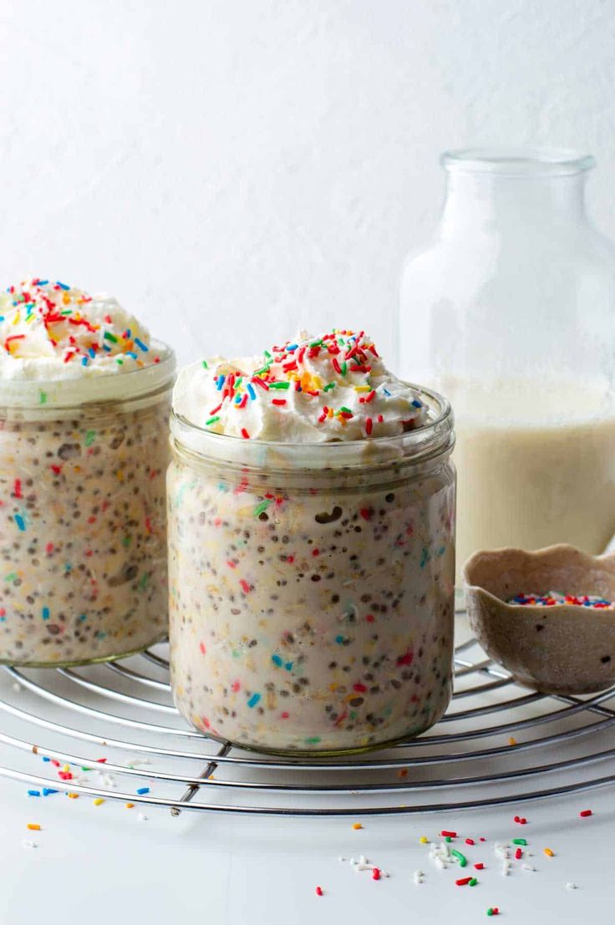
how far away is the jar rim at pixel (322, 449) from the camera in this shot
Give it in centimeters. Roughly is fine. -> 59 cm
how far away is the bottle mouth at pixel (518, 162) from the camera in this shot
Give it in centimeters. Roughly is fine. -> 75 cm
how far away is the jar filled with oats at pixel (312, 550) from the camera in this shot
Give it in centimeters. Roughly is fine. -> 59 cm
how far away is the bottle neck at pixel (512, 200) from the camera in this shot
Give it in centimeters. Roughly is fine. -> 75 cm
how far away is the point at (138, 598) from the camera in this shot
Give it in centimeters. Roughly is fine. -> 69 cm
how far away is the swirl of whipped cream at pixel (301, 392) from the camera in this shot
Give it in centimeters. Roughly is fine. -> 60 cm
